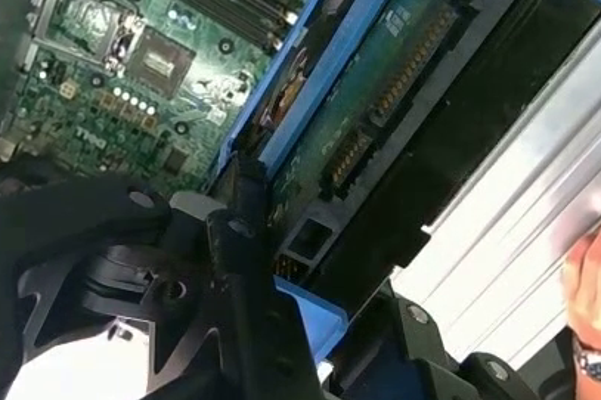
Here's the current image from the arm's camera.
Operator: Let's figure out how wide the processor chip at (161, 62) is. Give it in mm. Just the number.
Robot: 41
